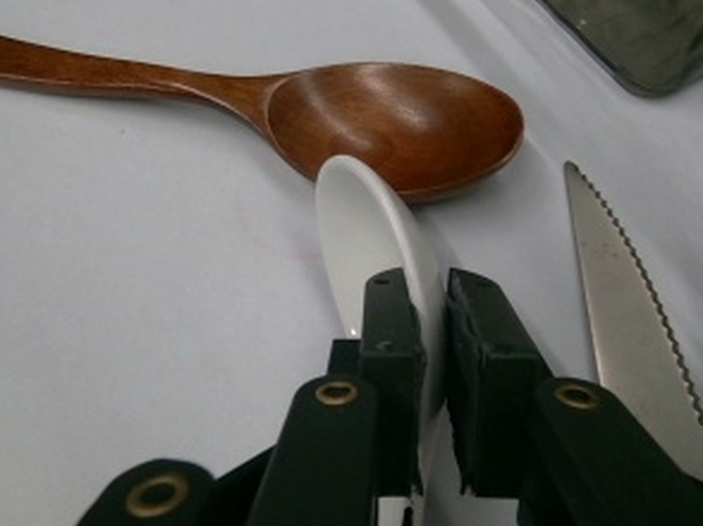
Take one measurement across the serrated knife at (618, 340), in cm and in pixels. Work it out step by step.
Physical size ≈ 1.8 cm
Endpoints: (593, 351), (663, 321)
Size in the image = √((663 - 593)² + (351 - 321)²) = 76 px
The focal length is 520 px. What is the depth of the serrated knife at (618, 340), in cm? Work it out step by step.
Distance = focal length · physical size / size in the image = 520 · 1.8 / 76 = 12.3 cm
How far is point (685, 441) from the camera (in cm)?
10.4
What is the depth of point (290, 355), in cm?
11.8
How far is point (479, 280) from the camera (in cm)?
9.3
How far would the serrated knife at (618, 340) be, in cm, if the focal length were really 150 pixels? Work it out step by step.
Distance = focal length · physical size / size in the image = 150 · 1.8 / 76 = 3.6 cm
